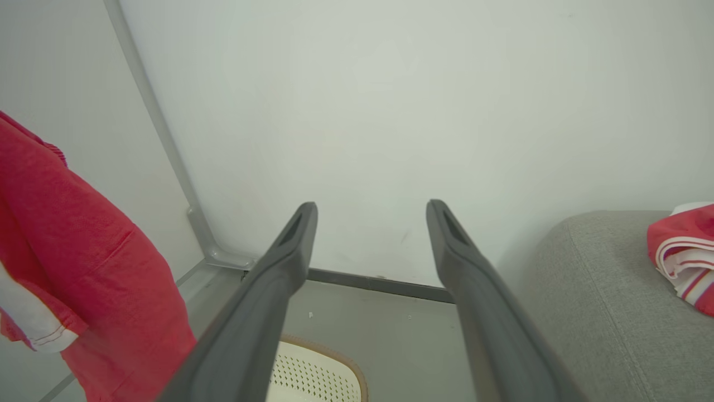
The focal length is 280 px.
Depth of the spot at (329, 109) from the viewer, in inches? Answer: Maybe 20.9 inches.
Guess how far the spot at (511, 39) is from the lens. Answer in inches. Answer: 15.3 inches.
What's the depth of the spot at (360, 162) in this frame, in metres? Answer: Maybe 0.566 metres.
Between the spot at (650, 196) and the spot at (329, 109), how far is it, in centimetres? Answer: They're about 55.9 centimetres apart.
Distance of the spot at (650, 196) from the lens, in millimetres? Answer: 422 millimetres from the camera.
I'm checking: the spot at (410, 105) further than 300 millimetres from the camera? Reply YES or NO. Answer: YES
